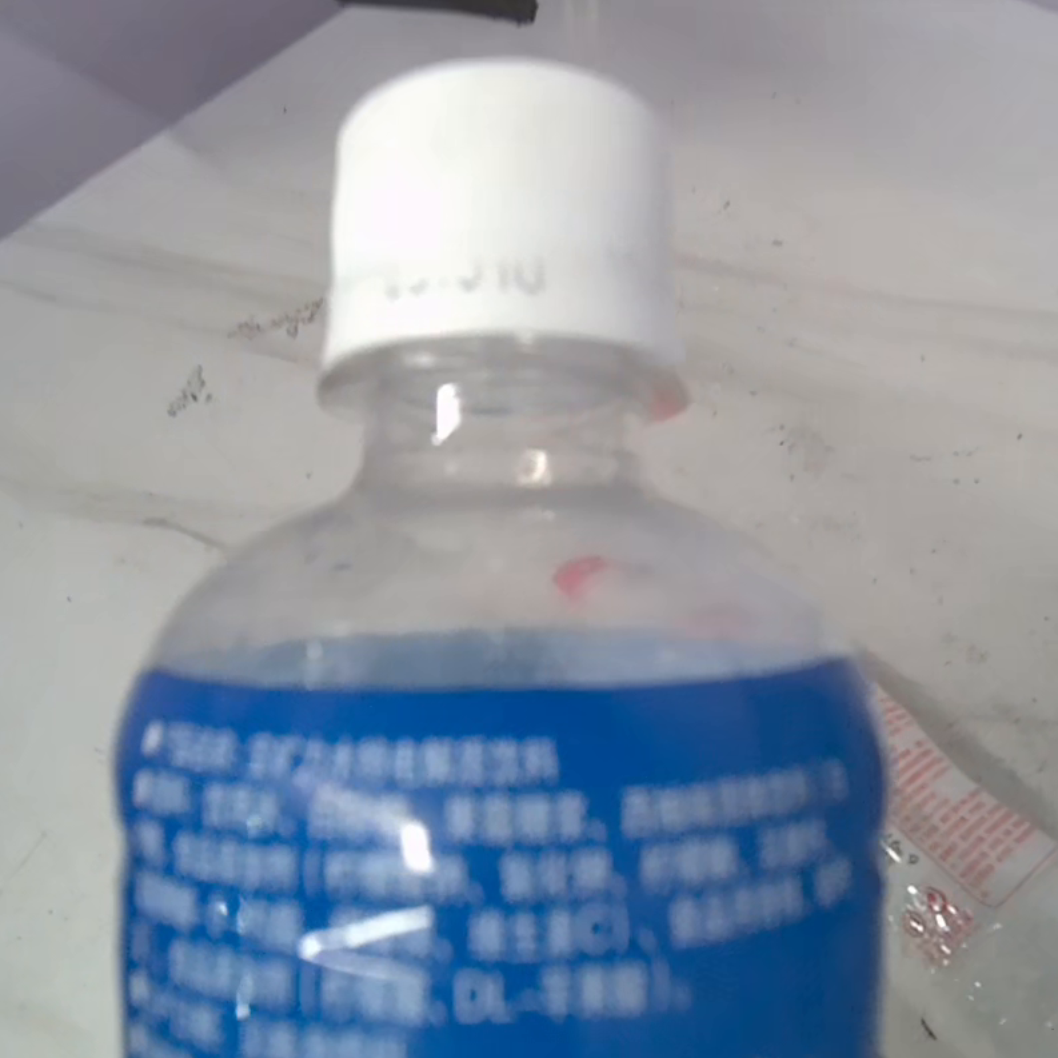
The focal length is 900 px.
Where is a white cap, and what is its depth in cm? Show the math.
Position in the image: (503, 166)
Endpoints: (501, 333), (502, 60)
Size in the image = √((502 − 501)² + (333 − 60)²) = 273 px
Real size ≈ 2.1 cm
Distance from the camera = focal length × real size ÷ size in the image = 900 × 2.1 ÷ 273 = 6.9 cm
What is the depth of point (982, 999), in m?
0.21
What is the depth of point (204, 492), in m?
0.39
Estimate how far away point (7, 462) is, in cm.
41.1
